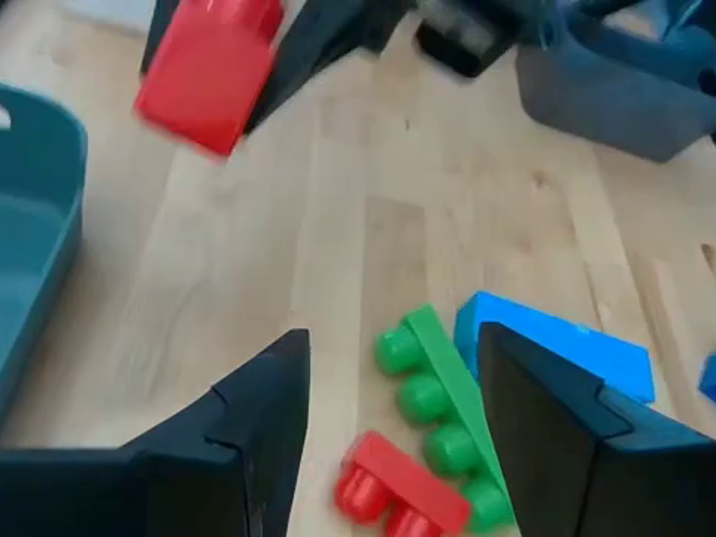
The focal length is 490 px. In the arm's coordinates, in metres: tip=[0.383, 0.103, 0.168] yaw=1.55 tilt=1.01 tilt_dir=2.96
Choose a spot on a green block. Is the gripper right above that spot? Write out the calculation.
Green block: pixel (439, 393)
Spot straight below the gripper: (281, 507)
Error right in the image ≈ 0.078 m
Error up in the image ≈ 0.057 m
Image right, in the arm's axes = (cos(yaw), sin(yaw)) = (cos(1.55), sin(1.55)) = (0.021, 1.000)
Image up, in the arm's axes = (-sin(yaw), cos(yaw)) = (-1.000, 0.021)
Move = error right × image right + error up × image up = 0.078 × (0.021, 1.000) + 0.057 × (-1.000, 0.021) = (-0.055, 0.079) m
Target = tip + move = (0.383, 0.103) + (-0.055, 0.079) = (0.328, 0.182) m
Distance to move = √((-0.055)² + 0.079²) = 0.096 m
Lined up (within 0.02 m)? 0.096 ≥ 0.02, so no
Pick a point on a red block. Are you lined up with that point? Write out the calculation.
Red block: pixel (211, 66)
Spot straight below the gripper: (281, 507)
Error right in the image ≈ -0.054 m
Error up in the image ≈ 0.084 m
Image right, in the arm's axes = (cos(yaw), sin(yaw)) = (cos(1.55), sin(1.55)) = (0.021, 1.000)
Image up, in the arm's axes = (-sin(yaw), cos(yaw)) = (-1.000, 0.021)
Move = error right × image right + error up × image up = -0.054 × (0.021, 1.000) + 0.084 × (-1.000, 0.021) = (-0.085, -0.052) m
Target = tip + move = (0.383, 0.103) + (-0.085, -0.052) = (0.298, 0.051) m
Distance to move = √((-0.085)² + (-0.052)²) = 0.100 m
Lined up (within 0.02 m)? 0.100 ≥ 0.02, so no
